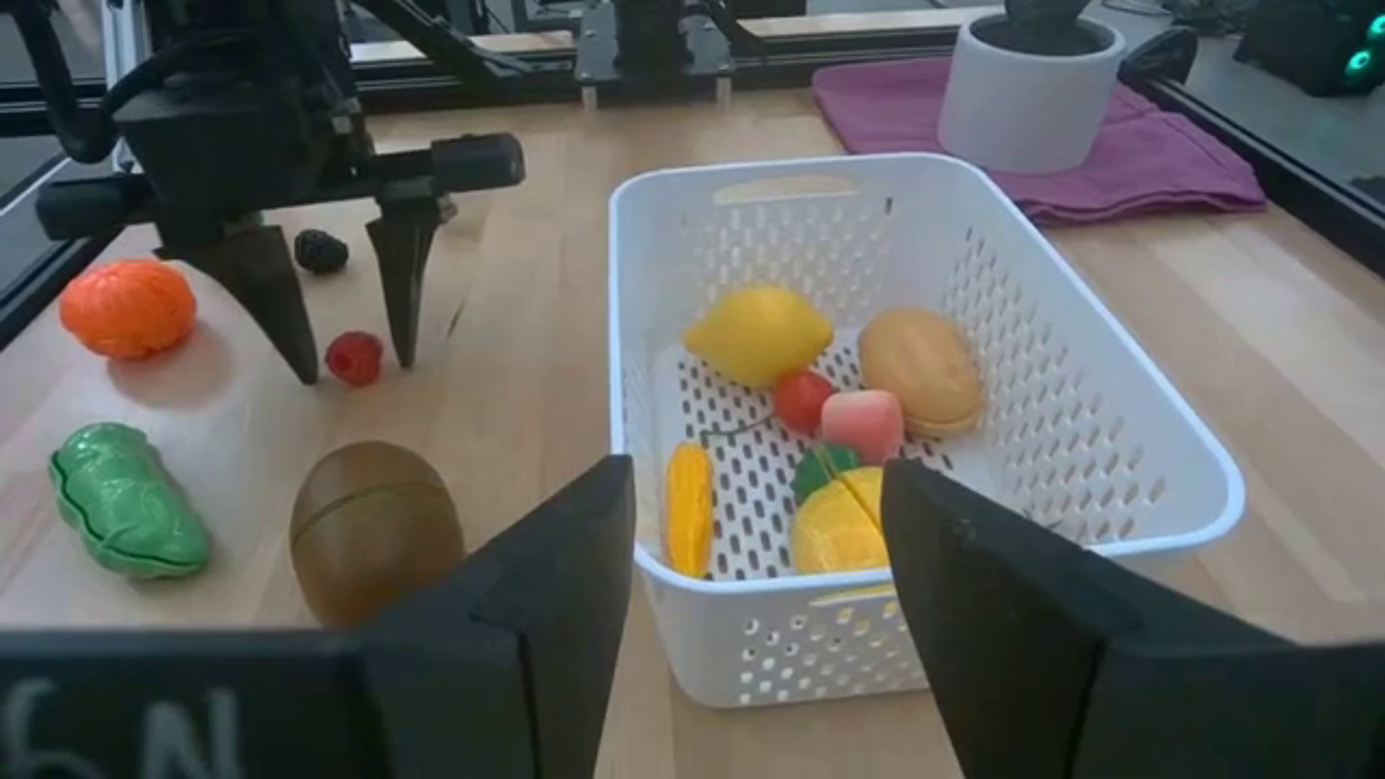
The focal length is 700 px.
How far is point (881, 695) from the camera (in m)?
0.215
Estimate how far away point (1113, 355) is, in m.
0.210
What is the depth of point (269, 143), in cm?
23.4
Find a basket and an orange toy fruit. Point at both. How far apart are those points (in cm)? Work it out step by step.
Basket: pixel (881, 230), depth ≈ 30.9 cm
Orange toy fruit: pixel (126, 306), depth ≈ 33.3 cm
Difference across the image ≈ 35.6 cm
Depth difference = 33.3 - 30.9 = 2.4 cm
Total distance = sqrt(difference across the image^2 + depth difference^2) = sqrt(35.6^2 + 2.4^2) = 35.7 cm
